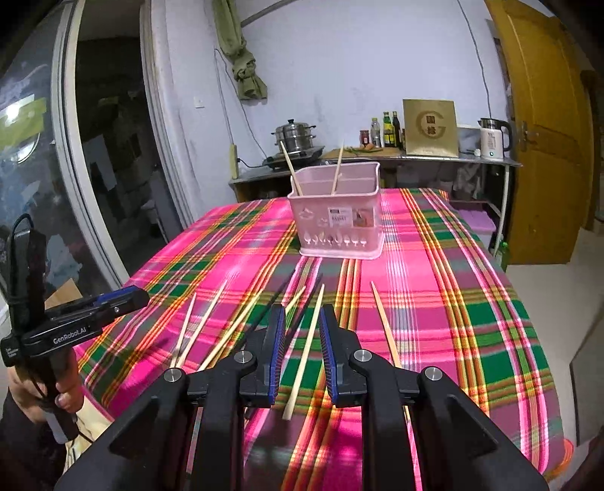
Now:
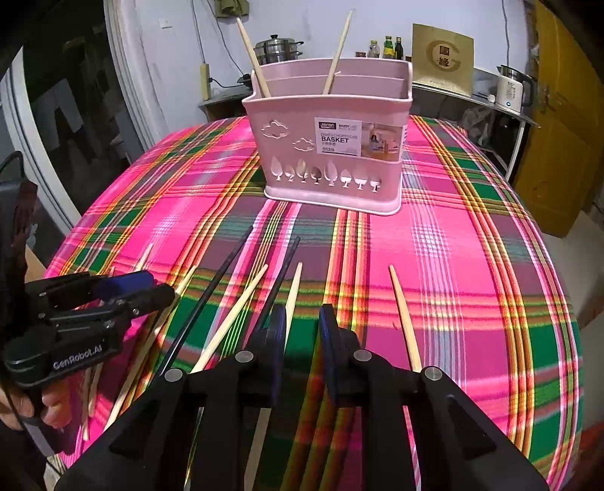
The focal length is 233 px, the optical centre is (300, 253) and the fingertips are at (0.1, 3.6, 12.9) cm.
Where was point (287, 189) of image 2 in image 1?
[314, 249]
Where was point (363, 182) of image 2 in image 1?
[356, 241]
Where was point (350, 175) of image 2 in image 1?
[349, 238]
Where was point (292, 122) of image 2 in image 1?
[315, 210]
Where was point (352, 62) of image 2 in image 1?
[347, 168]
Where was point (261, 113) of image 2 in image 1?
[298, 204]
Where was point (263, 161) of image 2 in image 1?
[299, 233]
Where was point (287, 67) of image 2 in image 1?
[310, 173]
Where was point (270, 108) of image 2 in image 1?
[303, 202]
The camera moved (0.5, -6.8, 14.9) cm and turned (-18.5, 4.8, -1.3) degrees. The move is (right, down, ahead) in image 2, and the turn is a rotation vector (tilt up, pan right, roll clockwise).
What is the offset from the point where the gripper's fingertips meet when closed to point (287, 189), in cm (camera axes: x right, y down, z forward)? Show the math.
Same point in image 1: (314, 249)
Lens distortion: too large to triangulate
Depth by eye ≈ 23.2 cm
Right of the camera ≈ -1.4 cm
Down from the camera ≈ -6.6 cm
From the fingertips = (right, down, depth) - fingertips = (-1.4, -6.6, 23.2) - (0.1, 3.6, 12.9) = (-1.5, -10.2, 10.3) cm
Would closing now pinch that exact spot? no
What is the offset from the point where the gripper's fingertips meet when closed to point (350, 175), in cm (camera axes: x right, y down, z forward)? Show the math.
Same point in image 1: (349, 238)
Lens distortion: too large to triangulate
Depth by eye ≈ 19.5 cm
Right of the camera ≈ 4.4 cm
Down from the camera ≈ -6.9 cm
From the fingertips = (right, down, depth) - fingertips = (4.4, -6.9, 19.5) - (0.1, 3.6, 12.9) = (4.3, -10.5, 6.6) cm
Would closing now pinch that exact spot? no
